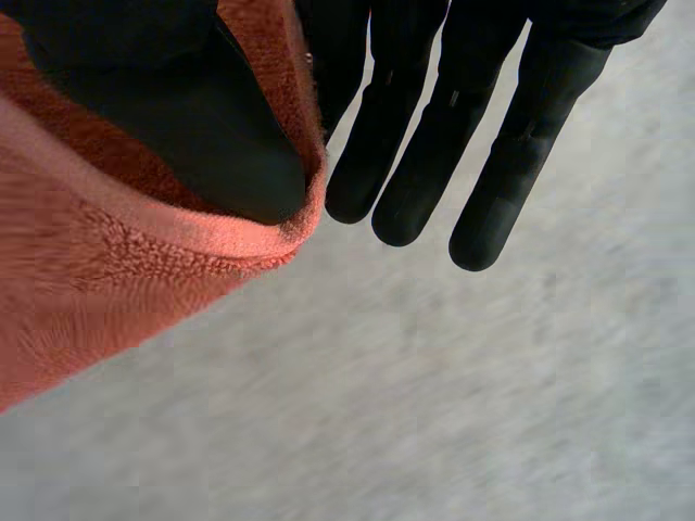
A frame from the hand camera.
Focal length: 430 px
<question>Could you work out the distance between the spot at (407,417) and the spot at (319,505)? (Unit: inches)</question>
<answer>Approximately 6.3 in.</answer>
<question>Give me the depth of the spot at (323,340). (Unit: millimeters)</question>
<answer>It's roughly 548 mm from the lens.</answer>
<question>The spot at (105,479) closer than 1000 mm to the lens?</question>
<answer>yes</answer>
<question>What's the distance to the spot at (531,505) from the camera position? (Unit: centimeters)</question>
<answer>About 62.8 cm.</answer>
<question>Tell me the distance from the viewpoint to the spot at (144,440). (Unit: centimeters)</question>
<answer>Roughly 49.6 cm from the viewpoint.</answer>
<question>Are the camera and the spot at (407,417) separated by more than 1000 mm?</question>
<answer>no</answer>
